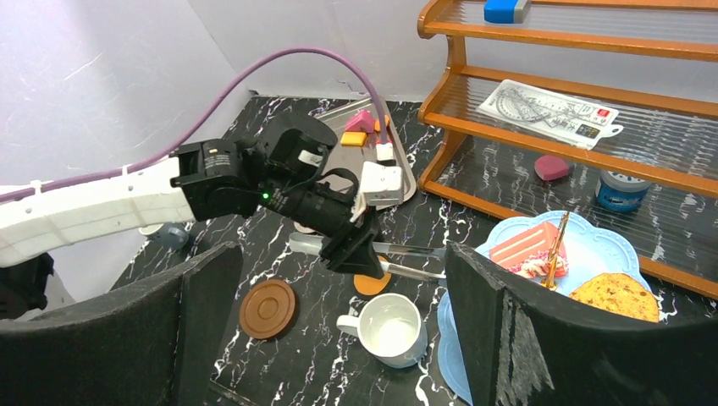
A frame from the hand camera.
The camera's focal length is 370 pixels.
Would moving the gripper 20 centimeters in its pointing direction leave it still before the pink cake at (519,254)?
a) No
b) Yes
a) No
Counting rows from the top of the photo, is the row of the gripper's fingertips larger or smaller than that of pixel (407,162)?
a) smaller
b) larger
b) larger
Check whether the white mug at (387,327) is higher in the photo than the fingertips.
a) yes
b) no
b) no
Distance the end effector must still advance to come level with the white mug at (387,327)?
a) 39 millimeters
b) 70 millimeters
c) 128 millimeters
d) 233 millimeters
c) 128 millimeters
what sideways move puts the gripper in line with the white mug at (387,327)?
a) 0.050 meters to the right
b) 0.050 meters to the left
a) 0.050 meters to the right
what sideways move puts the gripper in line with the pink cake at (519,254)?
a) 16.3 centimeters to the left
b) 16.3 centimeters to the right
b) 16.3 centimeters to the right
